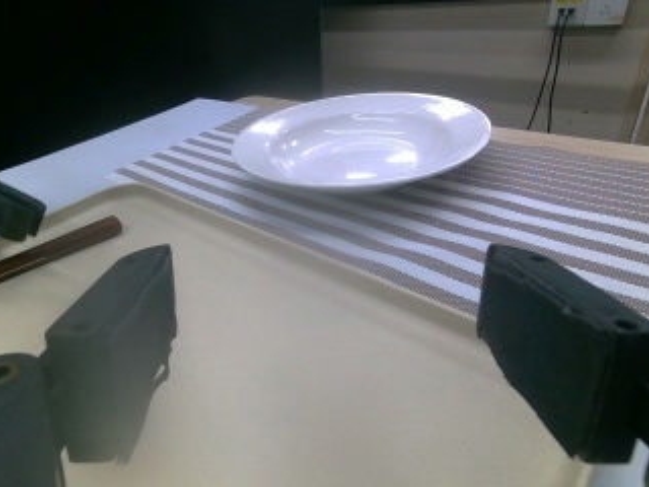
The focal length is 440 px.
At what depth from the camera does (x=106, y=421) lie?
65 mm

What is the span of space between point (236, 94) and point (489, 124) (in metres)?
0.893

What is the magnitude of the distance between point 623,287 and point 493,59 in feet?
4.373

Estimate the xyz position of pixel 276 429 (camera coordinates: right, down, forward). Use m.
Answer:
(-0.020, 0.076, 0.180)

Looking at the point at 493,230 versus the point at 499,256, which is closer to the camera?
the point at 499,256

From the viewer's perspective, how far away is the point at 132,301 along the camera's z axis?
0.071 meters

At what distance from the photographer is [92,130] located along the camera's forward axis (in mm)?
822

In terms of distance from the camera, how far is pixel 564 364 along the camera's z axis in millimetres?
75

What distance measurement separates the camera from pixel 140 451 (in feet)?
0.574

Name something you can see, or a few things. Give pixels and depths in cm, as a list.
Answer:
- fork [11, 268]: 28.9 cm
- tray floor [315, 427]: 18.0 cm

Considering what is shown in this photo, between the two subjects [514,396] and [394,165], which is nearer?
[514,396]

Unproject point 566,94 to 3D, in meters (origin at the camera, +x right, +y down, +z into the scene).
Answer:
(0.701, -0.434, 1.337)

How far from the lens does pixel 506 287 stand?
0.089 metres

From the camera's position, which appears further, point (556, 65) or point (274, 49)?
point (556, 65)

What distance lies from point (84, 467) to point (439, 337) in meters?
0.165

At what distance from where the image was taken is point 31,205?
0.876 ft

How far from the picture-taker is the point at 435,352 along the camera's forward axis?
8.22 inches

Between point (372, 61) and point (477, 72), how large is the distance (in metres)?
0.360
